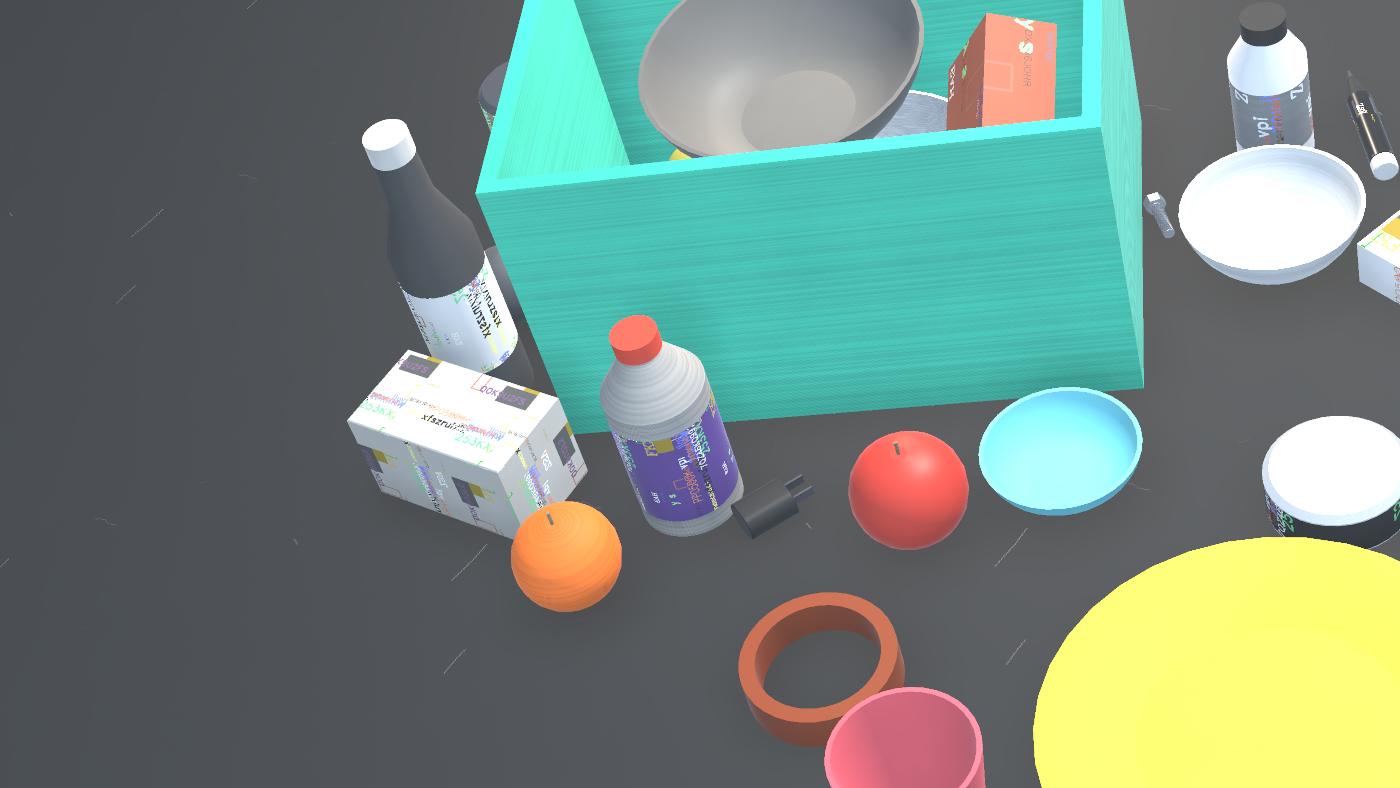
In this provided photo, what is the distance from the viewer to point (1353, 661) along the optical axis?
1.40 m

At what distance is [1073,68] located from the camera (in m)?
1.72

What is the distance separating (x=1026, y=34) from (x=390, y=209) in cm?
41.8

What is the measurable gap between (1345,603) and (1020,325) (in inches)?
10.60

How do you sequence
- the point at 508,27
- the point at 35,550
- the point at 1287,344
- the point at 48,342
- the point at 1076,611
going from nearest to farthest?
the point at 1076,611
the point at 1287,344
the point at 35,550
the point at 48,342
the point at 508,27

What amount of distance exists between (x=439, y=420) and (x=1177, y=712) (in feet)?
1.67

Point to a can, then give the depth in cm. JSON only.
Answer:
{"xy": [1334, 481], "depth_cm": 145.4}

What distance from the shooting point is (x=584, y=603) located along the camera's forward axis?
154.6 centimetres

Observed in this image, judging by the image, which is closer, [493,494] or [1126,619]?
[1126,619]

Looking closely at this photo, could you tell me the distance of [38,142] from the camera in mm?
2067

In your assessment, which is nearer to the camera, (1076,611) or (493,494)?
(1076,611)

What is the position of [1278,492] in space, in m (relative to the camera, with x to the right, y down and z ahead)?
(0.337, 0.057, 1.458)

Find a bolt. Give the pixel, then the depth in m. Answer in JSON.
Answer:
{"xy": [1159, 213], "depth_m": 1.678}

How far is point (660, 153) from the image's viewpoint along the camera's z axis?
1.82m

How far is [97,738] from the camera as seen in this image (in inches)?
62.77

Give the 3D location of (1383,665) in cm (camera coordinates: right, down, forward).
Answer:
(38.1, 15.1, 139.5)

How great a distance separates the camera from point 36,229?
198.5 cm

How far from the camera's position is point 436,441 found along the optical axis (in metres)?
1.60

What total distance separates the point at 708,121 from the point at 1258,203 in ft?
1.22
